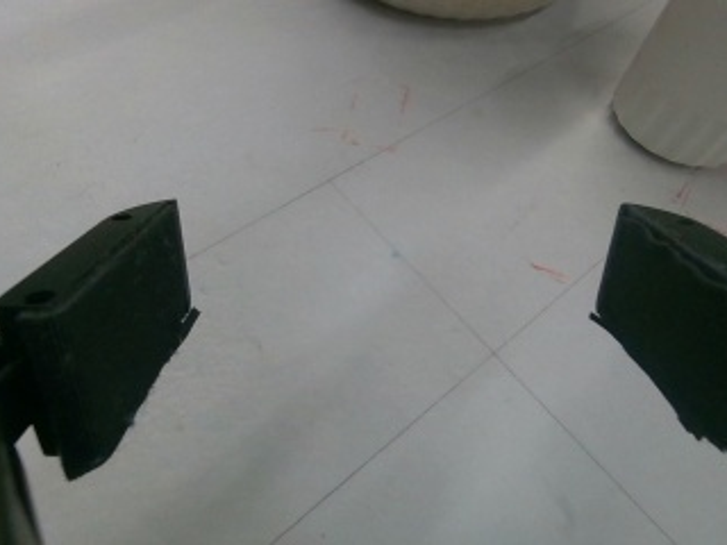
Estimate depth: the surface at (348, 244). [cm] It's about 18.6 centimetres away.
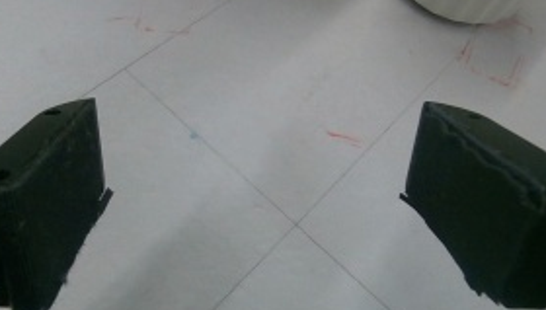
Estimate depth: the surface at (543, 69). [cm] It's about 20.6 centimetres away.
